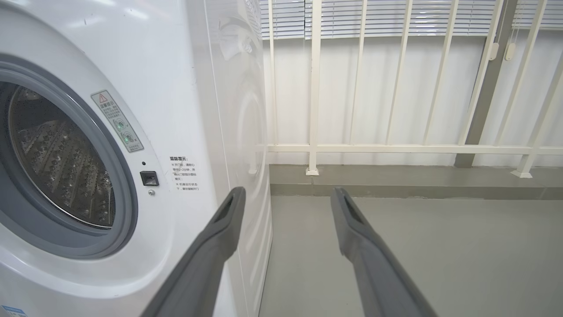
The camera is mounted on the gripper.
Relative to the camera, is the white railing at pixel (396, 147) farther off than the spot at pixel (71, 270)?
Yes
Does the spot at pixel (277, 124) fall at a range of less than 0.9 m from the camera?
No
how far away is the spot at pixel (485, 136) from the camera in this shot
Around 117.9 cm
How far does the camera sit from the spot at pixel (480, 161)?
Around 133.0 cm
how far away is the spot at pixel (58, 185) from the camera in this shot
Around 52.4 cm
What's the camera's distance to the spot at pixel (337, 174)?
Around 134.9 cm
